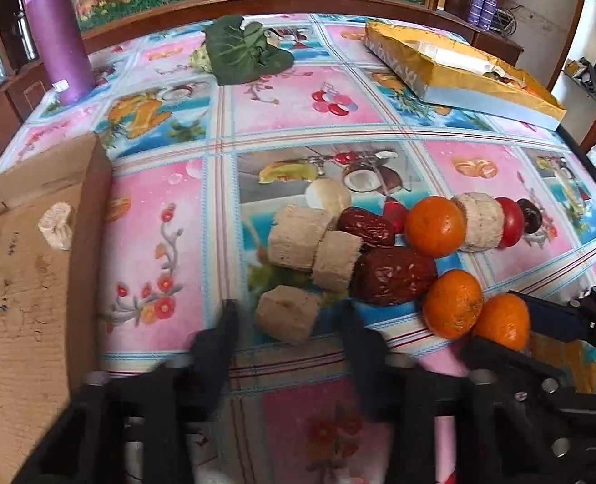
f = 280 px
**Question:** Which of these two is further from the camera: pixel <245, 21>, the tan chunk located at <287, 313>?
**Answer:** pixel <245, 21>

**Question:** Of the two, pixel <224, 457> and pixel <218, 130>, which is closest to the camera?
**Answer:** pixel <224, 457>

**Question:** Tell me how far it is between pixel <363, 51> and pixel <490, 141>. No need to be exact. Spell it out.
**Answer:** two hundred nineteen millimetres

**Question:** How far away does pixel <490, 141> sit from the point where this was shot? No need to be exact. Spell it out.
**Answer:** two hundred seventeen millimetres

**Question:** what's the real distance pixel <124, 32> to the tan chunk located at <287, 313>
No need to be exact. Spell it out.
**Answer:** one thousand two hundred fifty-eight millimetres

